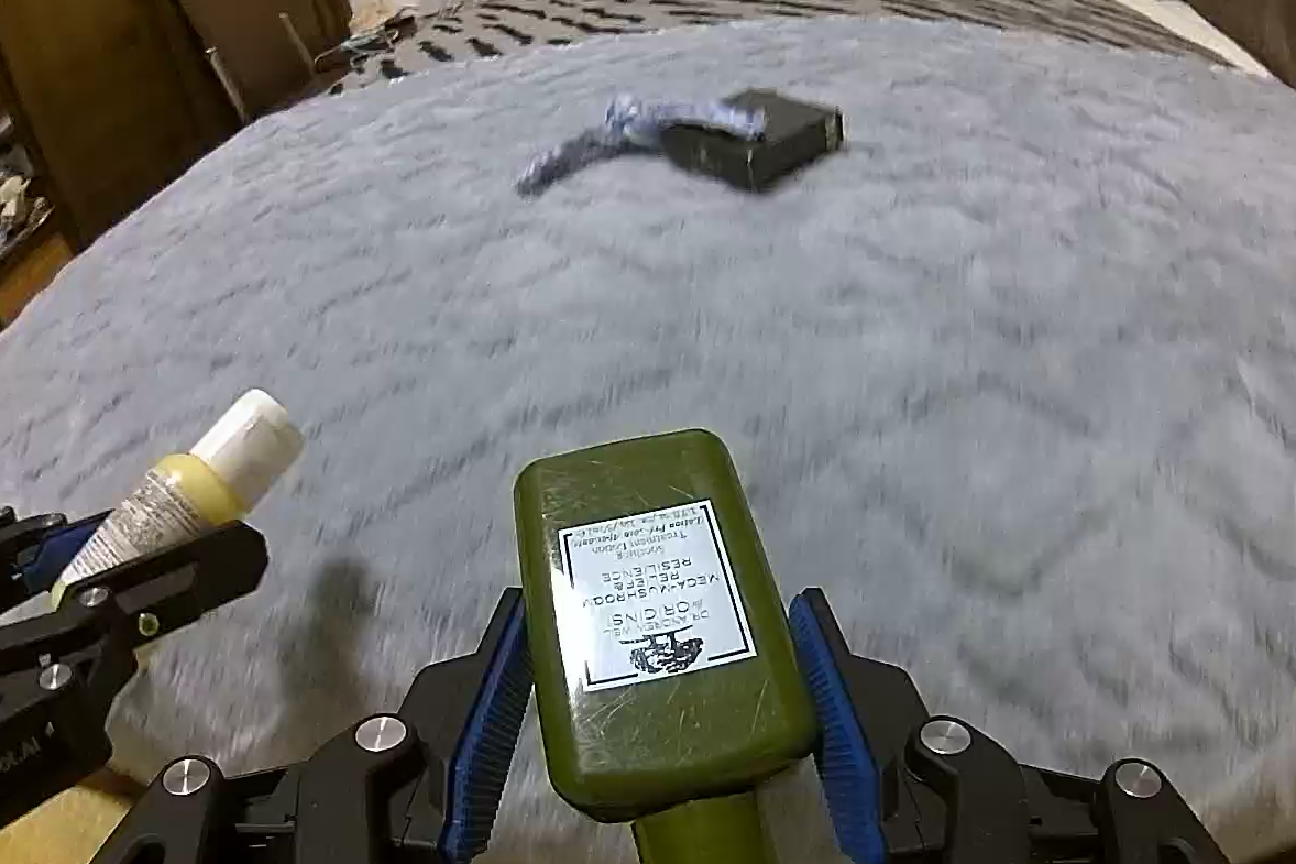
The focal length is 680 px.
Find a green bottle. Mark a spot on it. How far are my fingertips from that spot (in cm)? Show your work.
Where the fingertips would meet: at (661, 628), depth ≈ 12.9 cm
Green bottle: at (672, 699), depth ≈ 9.2 cm
Ahead = object depth - fingertip depth = 9.2 - 12.9 = -3.7 cm
Right of the fingertips ≈ 0.1 cm
Down from the fingertips ≈ 0.0 cm
Total distance = sqrt(ahead^2 + right^2 + down^2) = sqrt((-3.7)^2 + 0.1^2 + 0.0^2) = 3.7 cm
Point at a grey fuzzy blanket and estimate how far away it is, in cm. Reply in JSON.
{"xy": [1131, 406], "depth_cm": 17.2}
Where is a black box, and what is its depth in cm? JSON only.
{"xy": [801, 132], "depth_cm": 31.5}
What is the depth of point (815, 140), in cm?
32.3
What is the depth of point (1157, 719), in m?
0.130
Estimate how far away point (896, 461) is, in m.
0.177
